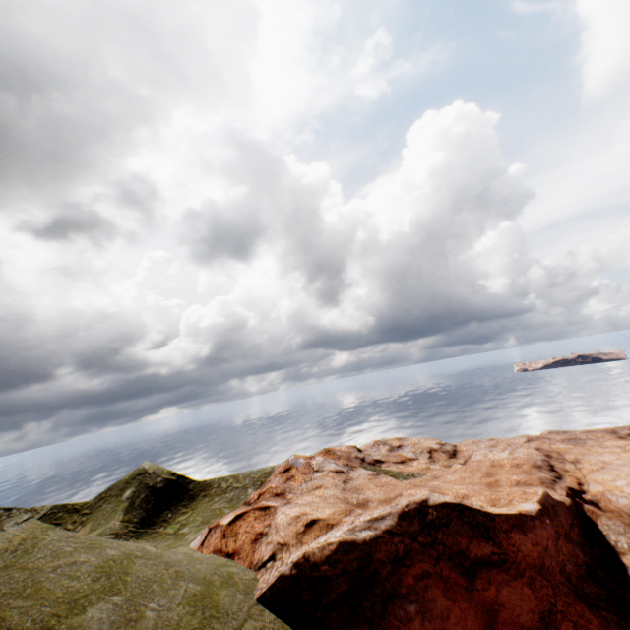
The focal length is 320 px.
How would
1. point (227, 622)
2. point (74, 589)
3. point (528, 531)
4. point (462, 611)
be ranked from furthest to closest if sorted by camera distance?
point (528, 531) → point (462, 611) → point (227, 622) → point (74, 589)

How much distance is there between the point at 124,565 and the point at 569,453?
4340cm

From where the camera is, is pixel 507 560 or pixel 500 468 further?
pixel 500 468

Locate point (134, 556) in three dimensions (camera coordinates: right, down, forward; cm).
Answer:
(-737, 987, 1286)

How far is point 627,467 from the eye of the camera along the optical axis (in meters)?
31.4

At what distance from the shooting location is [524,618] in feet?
48.9

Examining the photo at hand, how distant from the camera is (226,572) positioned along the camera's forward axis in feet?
46.9

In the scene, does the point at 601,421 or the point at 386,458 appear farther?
the point at 601,421

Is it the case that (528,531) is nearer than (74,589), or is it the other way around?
(74,589)

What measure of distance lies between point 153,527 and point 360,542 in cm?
1995

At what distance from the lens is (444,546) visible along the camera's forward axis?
16.0 m

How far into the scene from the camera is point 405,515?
645 inches

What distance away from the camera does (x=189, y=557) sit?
15273 millimetres

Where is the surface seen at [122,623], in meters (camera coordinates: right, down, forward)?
(-5.86, 9.40, 9.59)

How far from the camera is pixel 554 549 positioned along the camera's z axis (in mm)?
18219

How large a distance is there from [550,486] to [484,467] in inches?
240

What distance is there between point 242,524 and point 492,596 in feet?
43.4

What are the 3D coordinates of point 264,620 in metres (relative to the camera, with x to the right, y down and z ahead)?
(-1.96, 11.80, 12.16)

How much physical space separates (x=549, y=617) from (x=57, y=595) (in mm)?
20631

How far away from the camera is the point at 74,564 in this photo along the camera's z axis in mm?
11148

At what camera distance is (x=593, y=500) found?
1043 inches

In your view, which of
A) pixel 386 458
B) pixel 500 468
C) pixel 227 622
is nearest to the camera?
pixel 227 622

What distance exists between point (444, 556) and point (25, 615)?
16667 mm
